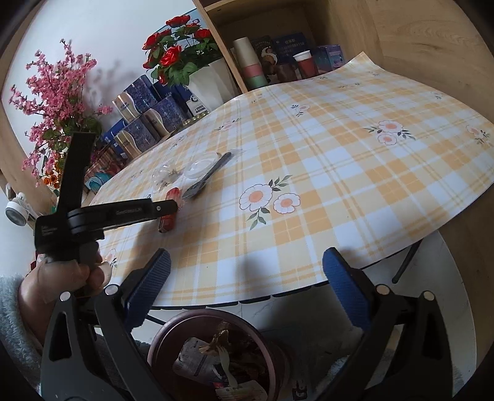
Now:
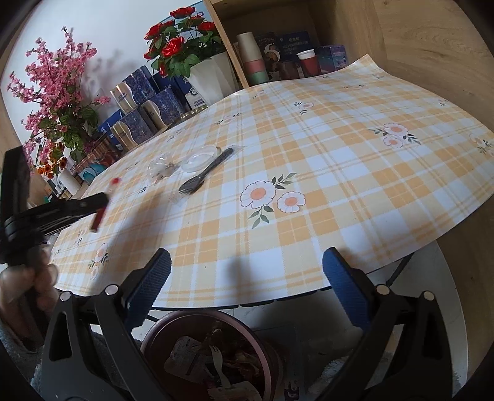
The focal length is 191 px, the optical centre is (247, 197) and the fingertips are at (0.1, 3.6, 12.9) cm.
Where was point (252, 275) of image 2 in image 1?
[249, 274]
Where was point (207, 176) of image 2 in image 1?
[208, 181]
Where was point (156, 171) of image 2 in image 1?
[160, 178]
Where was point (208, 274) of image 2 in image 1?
[210, 273]
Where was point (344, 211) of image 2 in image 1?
[337, 210]
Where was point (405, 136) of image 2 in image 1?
[400, 132]
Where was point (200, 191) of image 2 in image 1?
[202, 196]
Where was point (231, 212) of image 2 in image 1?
[231, 215]
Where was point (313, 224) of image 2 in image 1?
[307, 223]
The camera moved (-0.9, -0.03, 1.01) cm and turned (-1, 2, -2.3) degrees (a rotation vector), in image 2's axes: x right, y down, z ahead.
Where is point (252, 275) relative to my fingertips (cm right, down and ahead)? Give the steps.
Same point in image 1: (249, 274)
Lens distortion: small
With the camera's turn undone = (249, 274) rotated by (1, -2, 2.3) degrees = (239, 270)
Disparity in x = 239 - 252 = -13 px
Pixels from centre = 239 - 247 = -8 px
Depth = (focal length · move right - pixels from centre · move ahead) / disparity = (191 · (-0.9) - (-8) · 1.01) / (-13) = (-171.9 - (-8.08)) / (-13) = -163.82 / (-13) = 12.6 cm
Right of the camera ≈ 0.3 cm
Down from the camera ≈ 5.5 cm
Offset = (right, down, depth) - fingertips = (0.3, 5.5, 12.6) - (0.1, 3.6, 12.9) = (0.2, 1.9, -0.3) cm
Between the fingers? maybe
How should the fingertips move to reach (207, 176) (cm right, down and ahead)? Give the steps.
Same point in image 1: (208, 181)
Lens distortion: small
With the camera's turn undone = (208, 181) rotated by (1, -2, 2.3) degrees = (202, 176)
Disparity in x = 202 - 207 = -5 px, too small to triangulate
Estimated depth ≈ 26.1 cm
Right of the camera = (x - centre x) · depth / focal length = (207 - 247) · 26.1 / 191 = -5.5 cm
Down from the camera = (y - centre y) · depth / focal length = (176 - 197) · 26.1 / 191 = -2.9 cm
Offset = (right, down, depth) - fingertips = (-5.5, -2.9, 26.1) - (0.1, 3.6, 12.9) = (-5.6, -6.5, 13.2) cm
Between the fingers? no
